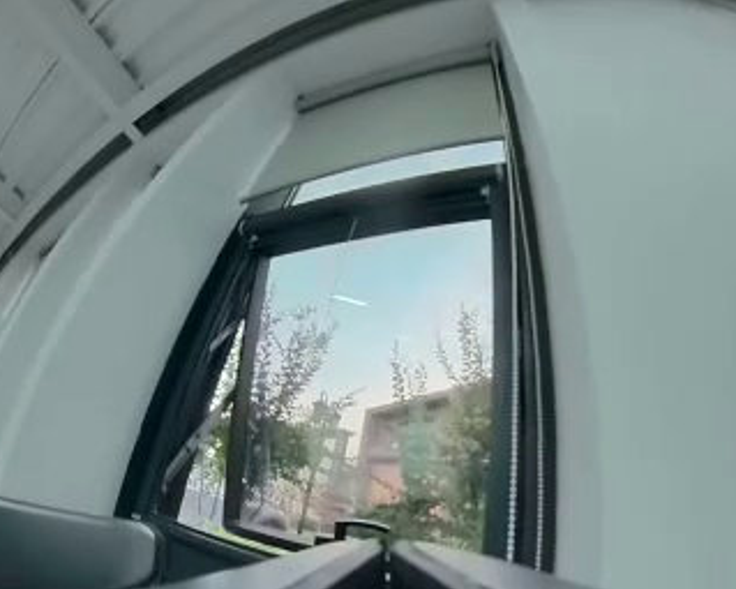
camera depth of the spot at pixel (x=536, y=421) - 35.6 cm.
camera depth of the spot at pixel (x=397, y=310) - 78.4 cm.
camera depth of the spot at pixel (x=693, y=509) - 9.7 cm.
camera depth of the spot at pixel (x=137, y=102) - 154.6 cm.
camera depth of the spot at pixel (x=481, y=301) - 71.4 cm.
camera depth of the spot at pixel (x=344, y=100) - 123.9 cm.
